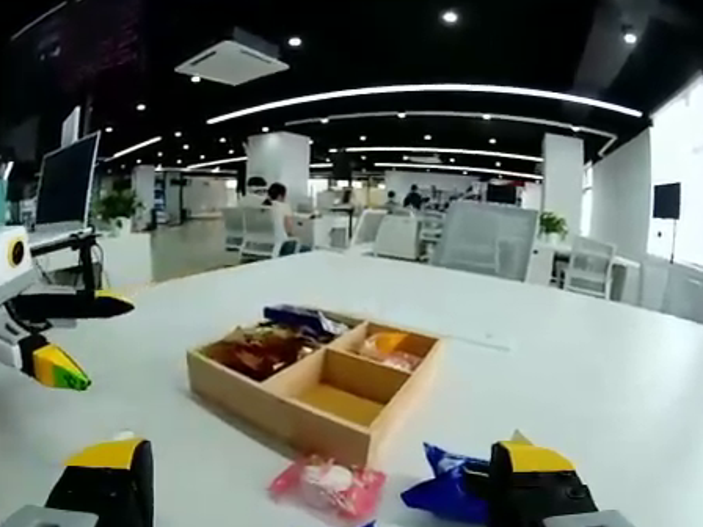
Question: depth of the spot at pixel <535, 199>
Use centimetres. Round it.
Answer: 528 centimetres

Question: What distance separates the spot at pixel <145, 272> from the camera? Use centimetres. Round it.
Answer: 185 centimetres

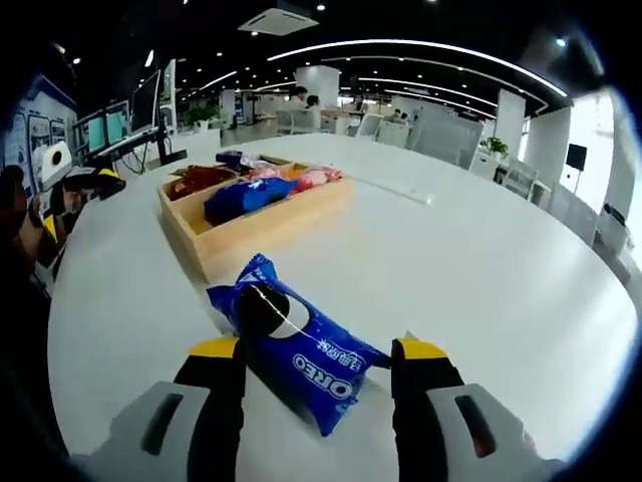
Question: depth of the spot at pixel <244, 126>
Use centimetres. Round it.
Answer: 484 centimetres

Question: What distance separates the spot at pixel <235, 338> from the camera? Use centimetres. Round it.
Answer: 9 centimetres

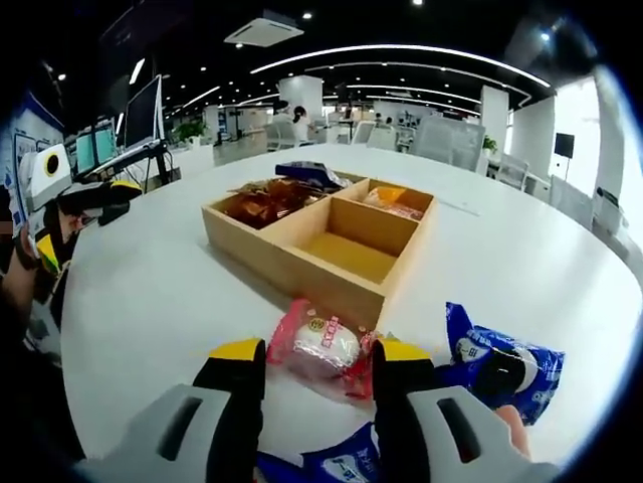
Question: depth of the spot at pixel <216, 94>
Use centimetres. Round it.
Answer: 406 centimetres

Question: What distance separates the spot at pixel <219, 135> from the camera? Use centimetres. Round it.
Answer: 440 centimetres

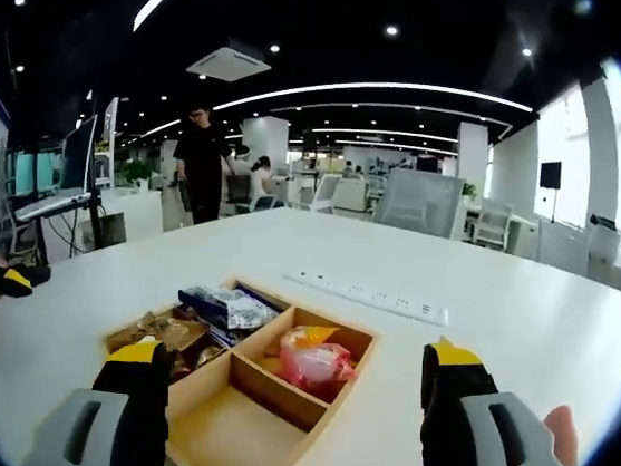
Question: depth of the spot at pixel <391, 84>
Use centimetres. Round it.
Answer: 313 centimetres

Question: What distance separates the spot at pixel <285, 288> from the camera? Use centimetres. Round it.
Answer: 38 centimetres

